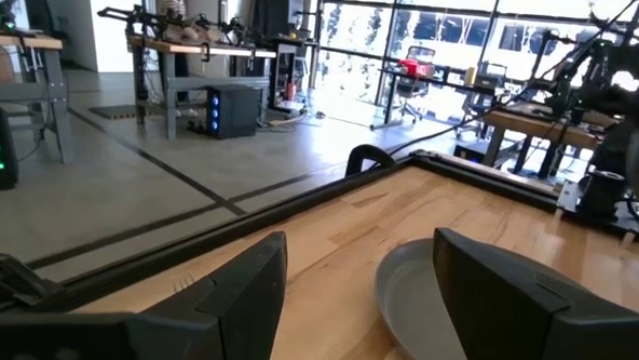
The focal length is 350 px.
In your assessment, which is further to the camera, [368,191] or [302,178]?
[302,178]

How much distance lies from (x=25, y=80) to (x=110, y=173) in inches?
33.10

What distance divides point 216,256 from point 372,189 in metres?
0.337

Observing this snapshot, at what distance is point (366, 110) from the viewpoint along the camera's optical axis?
16.020 feet

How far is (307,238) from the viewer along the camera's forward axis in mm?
467

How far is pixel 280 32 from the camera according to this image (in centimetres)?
398.3

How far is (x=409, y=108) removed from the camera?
4.495 metres

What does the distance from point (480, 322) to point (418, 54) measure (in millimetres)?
4832

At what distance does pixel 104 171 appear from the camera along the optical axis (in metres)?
2.620

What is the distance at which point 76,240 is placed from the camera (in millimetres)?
1820

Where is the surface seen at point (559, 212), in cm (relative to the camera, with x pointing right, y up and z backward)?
(44.7, -6.0, -63.6)

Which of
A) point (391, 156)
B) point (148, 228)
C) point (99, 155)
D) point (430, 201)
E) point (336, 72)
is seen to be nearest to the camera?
point (430, 201)

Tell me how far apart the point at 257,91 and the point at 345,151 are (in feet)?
3.650

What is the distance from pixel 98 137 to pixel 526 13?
4.591 metres

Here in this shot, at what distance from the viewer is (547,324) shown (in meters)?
0.057

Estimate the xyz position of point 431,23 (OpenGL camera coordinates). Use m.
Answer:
(1.377, 1.927, -4.281)

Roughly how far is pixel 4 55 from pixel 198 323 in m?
3.285

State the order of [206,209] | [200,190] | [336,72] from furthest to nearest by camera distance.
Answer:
[336,72], [200,190], [206,209]

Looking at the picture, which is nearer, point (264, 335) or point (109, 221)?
point (264, 335)

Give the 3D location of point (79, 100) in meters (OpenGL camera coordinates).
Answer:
(-2.799, 0.931, -4.105)

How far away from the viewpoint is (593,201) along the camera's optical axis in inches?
24.39

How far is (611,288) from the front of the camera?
0.446 m

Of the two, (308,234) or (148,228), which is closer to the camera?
(308,234)
